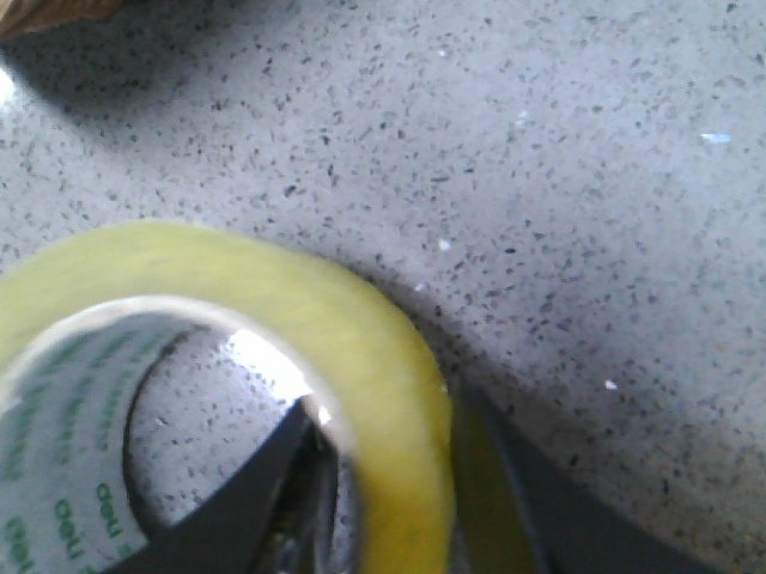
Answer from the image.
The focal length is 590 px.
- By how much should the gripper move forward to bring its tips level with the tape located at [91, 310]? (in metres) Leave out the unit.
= 0.01
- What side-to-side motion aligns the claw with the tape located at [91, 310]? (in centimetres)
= 6 left
